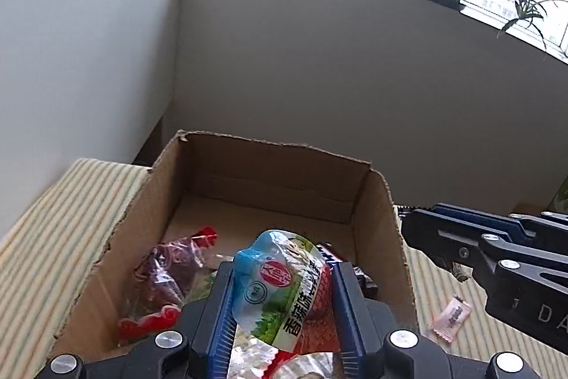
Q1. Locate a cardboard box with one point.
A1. [368, 201]

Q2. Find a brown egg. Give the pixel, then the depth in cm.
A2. brown egg not found

